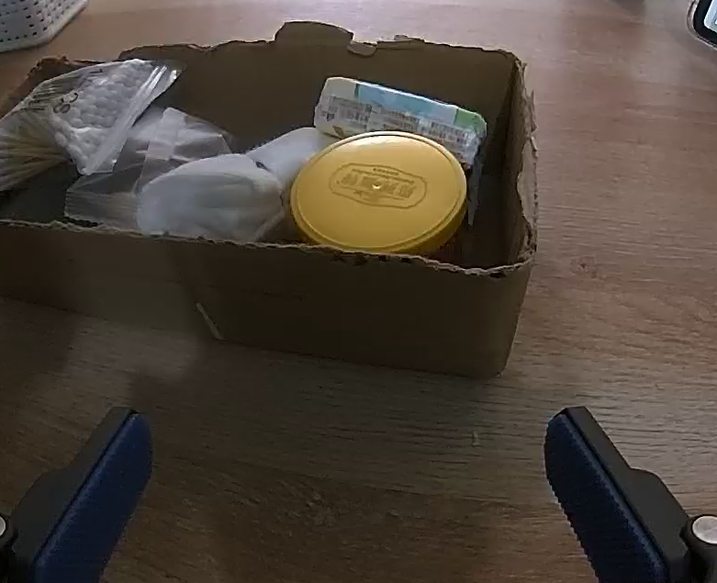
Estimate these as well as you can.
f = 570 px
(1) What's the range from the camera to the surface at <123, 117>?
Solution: 22.0 cm.
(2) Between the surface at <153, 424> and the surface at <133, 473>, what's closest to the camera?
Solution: The surface at <133, 473>.
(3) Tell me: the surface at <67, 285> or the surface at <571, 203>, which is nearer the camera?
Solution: The surface at <67, 285>.
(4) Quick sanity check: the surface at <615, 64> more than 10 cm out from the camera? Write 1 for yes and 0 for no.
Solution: 1
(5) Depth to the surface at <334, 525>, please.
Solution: 18.1 cm.
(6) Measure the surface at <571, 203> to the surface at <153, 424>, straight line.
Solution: 21.4 cm.
